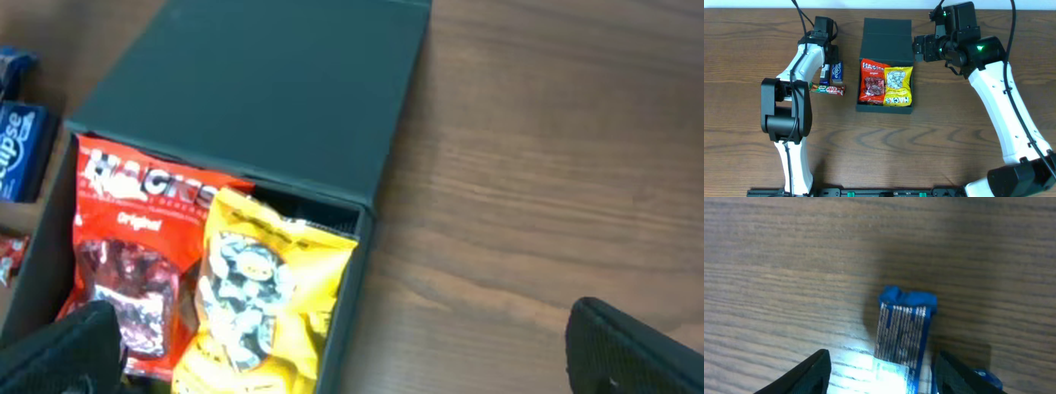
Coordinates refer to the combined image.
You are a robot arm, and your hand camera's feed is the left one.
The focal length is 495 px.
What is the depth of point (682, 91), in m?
0.341
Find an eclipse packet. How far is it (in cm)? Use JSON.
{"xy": [7, 149], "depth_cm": 37.9}
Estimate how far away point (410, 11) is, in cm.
37.5
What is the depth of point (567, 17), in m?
0.364
